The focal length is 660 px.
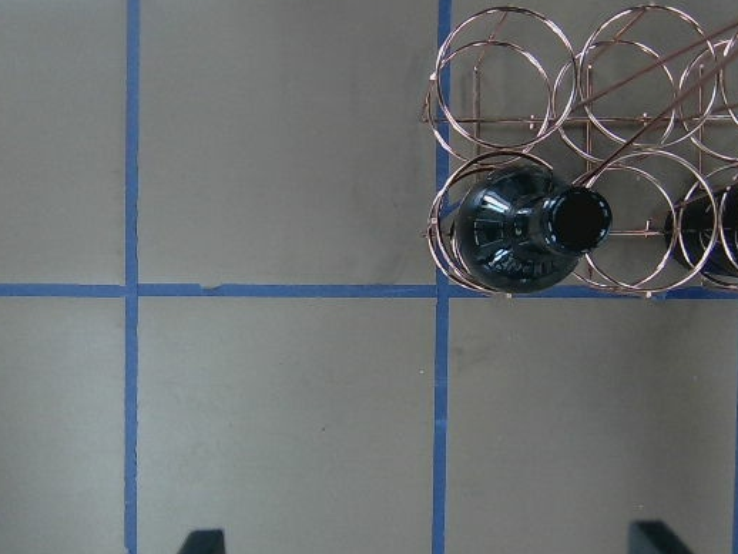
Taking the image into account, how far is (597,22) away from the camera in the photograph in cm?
51.2

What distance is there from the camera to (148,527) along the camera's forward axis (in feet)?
1.71

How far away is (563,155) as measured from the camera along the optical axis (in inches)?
20.18

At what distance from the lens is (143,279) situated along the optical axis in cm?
52.1

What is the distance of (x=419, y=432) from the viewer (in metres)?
0.52

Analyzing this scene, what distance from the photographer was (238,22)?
51.7 centimetres

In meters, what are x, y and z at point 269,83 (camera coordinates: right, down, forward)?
(-0.077, -0.151, 0.517)

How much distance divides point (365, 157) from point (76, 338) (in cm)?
26.9

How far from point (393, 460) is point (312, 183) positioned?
22.8cm

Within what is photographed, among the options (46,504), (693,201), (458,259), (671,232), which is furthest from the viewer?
(46,504)

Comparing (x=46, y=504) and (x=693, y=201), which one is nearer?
(x=693, y=201)

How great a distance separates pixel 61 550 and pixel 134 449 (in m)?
0.10

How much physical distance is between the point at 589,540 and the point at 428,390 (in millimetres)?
174

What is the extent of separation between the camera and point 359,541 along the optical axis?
518 millimetres

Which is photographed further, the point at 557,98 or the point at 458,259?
the point at 557,98

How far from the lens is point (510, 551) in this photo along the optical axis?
0.52 m

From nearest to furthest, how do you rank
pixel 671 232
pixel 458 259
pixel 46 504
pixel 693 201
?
pixel 458 259, pixel 693 201, pixel 671 232, pixel 46 504

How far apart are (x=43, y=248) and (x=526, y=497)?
1.406 feet

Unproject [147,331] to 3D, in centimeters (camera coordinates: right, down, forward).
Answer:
(-17.5, 4.3, 52.1)

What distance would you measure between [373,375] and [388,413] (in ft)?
0.11

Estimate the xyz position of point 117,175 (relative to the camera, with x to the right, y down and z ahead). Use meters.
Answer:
(-0.197, -0.079, 0.521)

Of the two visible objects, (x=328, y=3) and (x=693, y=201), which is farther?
(x=328, y=3)

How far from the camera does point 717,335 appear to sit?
509mm
